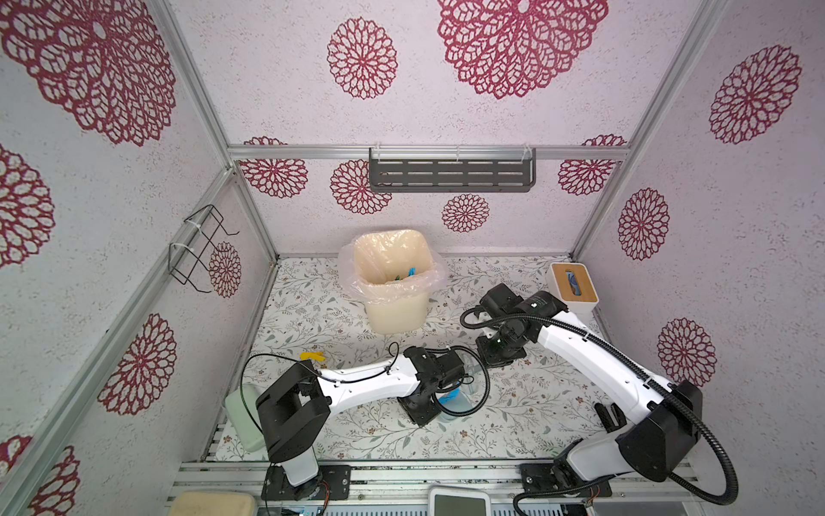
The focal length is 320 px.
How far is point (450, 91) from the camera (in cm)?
83.4
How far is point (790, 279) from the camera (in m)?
0.572
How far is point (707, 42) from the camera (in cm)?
72.4
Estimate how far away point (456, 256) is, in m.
1.253
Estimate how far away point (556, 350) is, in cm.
52.9
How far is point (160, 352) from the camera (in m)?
0.718
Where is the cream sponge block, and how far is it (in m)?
(239, 504), 0.697 m
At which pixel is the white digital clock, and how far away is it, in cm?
(444, 500), 69.8 cm
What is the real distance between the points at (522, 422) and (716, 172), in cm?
74.2
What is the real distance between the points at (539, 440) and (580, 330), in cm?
45.8
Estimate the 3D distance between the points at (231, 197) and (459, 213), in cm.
76.1
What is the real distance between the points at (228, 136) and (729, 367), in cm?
136.9
